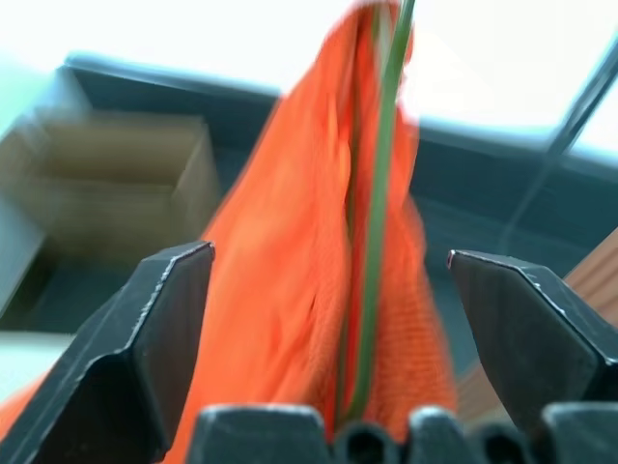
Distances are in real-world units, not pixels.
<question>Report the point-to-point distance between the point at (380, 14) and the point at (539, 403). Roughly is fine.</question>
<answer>120mm</answer>
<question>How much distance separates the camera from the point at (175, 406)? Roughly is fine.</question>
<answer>72mm</answer>
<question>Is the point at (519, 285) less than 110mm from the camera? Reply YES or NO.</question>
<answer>YES</answer>
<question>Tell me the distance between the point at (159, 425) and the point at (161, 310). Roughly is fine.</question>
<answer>20mm</answer>
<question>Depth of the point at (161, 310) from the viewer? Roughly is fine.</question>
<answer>67mm</answer>
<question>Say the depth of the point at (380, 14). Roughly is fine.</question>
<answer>126mm</answer>
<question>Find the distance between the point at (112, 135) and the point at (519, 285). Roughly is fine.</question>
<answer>1011mm</answer>
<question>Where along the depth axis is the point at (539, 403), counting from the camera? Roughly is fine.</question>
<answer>71mm</answer>
